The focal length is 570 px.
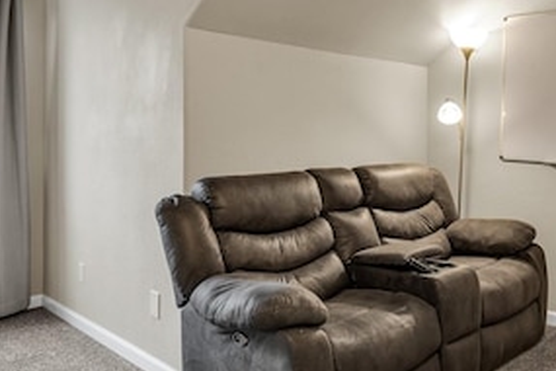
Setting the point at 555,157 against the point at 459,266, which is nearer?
the point at 459,266

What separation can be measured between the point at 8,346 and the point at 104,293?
1.86 ft

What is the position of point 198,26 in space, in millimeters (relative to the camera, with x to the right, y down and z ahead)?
(-353, -748, 2729)

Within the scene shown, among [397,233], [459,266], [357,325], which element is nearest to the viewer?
[357,325]

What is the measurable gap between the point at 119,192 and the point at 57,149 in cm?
95

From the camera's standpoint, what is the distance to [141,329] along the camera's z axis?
316 cm

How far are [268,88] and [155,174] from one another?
70 centimetres

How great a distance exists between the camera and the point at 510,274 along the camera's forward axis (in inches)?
107

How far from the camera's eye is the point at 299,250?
2.67 m

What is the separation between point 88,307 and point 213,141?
1.48 meters

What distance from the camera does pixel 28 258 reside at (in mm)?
4149

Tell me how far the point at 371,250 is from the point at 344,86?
1.16m

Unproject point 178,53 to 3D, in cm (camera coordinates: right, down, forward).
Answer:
(-44, -62, 276)

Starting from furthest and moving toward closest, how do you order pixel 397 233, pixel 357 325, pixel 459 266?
pixel 397 233 → pixel 459 266 → pixel 357 325

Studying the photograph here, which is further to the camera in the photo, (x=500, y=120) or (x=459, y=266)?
(x=500, y=120)

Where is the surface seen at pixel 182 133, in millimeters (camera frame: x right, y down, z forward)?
(-411, -246, 2739)

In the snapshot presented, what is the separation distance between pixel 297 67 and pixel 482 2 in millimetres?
1303

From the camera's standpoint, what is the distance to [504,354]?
2.67 metres

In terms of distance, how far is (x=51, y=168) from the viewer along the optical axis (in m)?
4.12

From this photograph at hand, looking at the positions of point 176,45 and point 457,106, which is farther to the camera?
point 457,106

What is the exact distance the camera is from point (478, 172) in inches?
142

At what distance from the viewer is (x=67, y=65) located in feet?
12.7

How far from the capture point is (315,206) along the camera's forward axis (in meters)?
2.82
